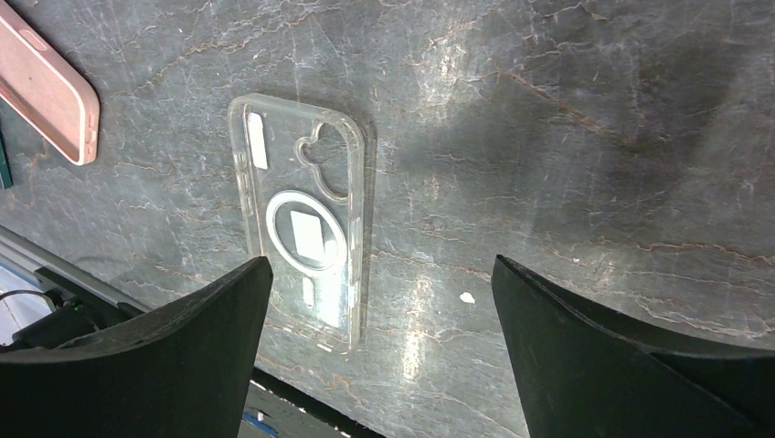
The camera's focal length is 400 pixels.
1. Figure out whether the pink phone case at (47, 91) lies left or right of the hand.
left
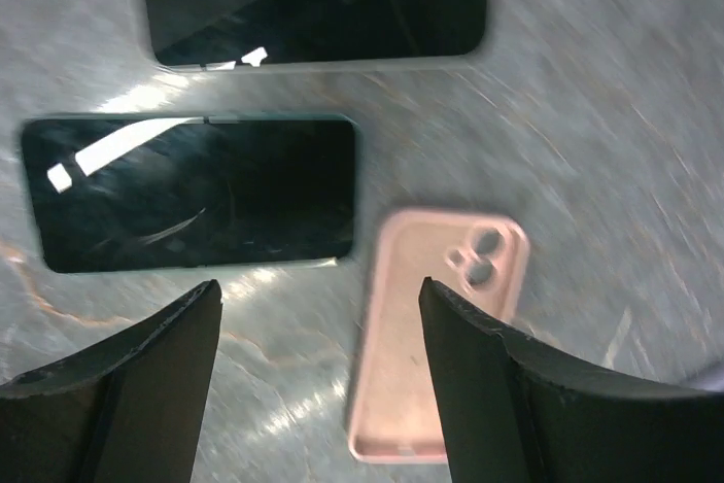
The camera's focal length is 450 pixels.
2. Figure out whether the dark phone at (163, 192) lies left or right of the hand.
left
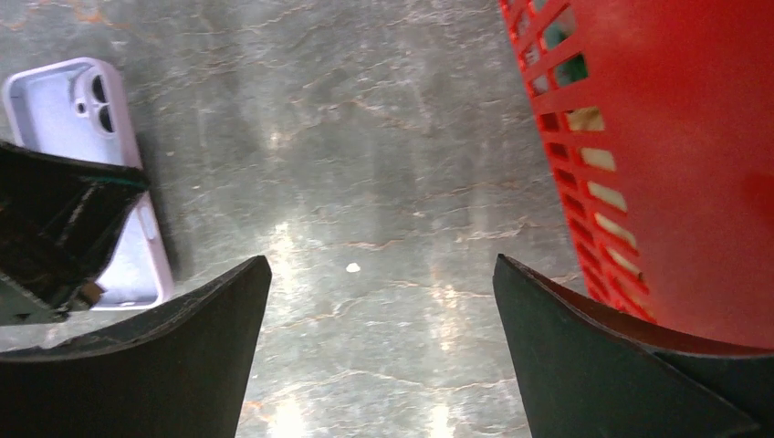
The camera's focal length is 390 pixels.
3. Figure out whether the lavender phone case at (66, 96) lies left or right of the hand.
left
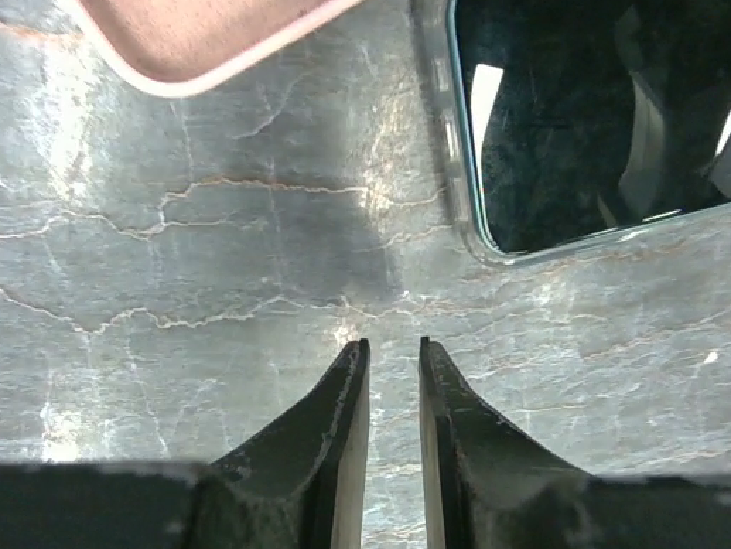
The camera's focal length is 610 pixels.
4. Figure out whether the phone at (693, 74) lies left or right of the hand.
right
